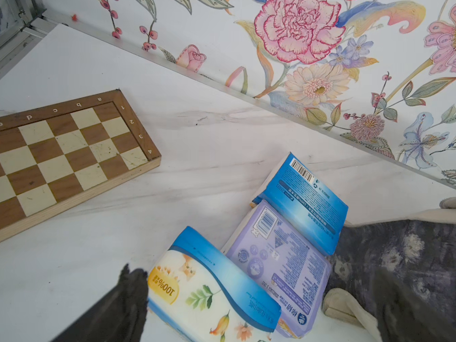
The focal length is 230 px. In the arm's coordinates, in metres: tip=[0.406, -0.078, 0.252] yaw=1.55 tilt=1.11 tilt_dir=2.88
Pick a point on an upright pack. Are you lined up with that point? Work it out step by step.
Upright pack: at (213, 299)
Spot straight below the gripper: (191, 300)
Offset right in the image ≈ 0.021 m
Offset up in the image ≈ 0.000 m
Image right, in the arm's axes = (cos(yaw), sin(yaw)) = (cos(1.55), sin(1.55)) = (0.021, 1.000)
Image up, in the arm's axes = (-sin(yaw), cos(yaw)) = (-1.000, 0.021)
Move = offset right × image right + offset up × image up = 0.021 × (0.021, 1.000) + 0.000 × (-1.000, 0.021) = (0.000, 0.021) m
Goal = tip + move = (0.406, -0.078) + (0.000, 0.021) = (0.406, -0.057) m
Distance to move = √(0.000² + 0.021²) = 0.021 m
Lined up (within 0.02 m)? 0.021 ≥ 0.02, so no
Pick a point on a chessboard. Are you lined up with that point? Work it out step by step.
Chessboard: at (37, 165)
Spot straight below the gripper: (191, 300)
Offset right in the image ≈ -0.179 m
Offset up in the image ≈ 0.119 m
Image right, in the arm's axes = (cos(yaw), sin(yaw)) = (cos(1.55), sin(1.55)) = (0.021, 1.000)
Image up, in the arm's axes = (-sin(yaw), cos(yaw)) = (-1.000, 0.021)
Move = offset right × image right + offset up × image up = -0.179 × (0.021, 1.000) + 0.119 × (-1.000, 0.021) = (-0.123, -0.177) m
Goal = tip + move = (0.406, -0.078) + (-0.123, -0.177) = (0.283, -0.255) m
Distance to move = √((-0.123)² + (-0.177)²) = 0.216 m
Lined up (within 0.02 m)? 0.216 ≥ 0.02, so no
